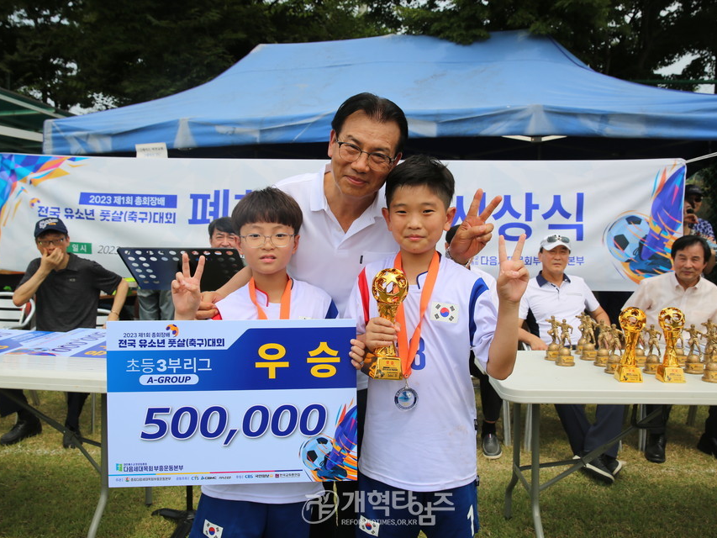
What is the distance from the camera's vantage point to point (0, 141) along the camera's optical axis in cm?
906

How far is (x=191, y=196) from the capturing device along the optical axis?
4.89 m

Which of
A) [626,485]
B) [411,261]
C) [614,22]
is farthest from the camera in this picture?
[614,22]

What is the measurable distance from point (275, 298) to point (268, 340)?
0.23 m

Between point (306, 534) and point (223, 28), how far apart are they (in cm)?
1109

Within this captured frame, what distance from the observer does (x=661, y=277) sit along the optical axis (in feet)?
12.8

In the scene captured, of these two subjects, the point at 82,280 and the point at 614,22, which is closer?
the point at 82,280

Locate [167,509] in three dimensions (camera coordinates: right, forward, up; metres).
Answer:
(-0.99, 2.87, -1.25)

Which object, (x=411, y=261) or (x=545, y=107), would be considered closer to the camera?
(x=411, y=261)

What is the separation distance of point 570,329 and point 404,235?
5.27ft

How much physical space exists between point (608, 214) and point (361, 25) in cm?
962

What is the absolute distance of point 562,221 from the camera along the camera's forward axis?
461cm

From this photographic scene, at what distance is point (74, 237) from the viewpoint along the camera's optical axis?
492cm

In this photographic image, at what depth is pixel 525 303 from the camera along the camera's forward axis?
4.05 meters

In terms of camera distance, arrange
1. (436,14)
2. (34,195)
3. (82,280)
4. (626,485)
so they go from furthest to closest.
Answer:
(436,14) > (34,195) > (82,280) > (626,485)

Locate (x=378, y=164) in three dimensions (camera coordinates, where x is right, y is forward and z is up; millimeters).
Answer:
(61, 1660, 317)

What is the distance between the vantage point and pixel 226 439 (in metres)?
1.61

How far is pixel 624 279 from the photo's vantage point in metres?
4.56

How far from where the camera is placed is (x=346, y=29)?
12.2m

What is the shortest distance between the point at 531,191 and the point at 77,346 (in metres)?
3.59

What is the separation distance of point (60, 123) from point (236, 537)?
5230mm

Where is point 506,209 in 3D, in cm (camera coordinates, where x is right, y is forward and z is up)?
(126, 465, 50)

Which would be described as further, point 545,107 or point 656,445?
point 545,107
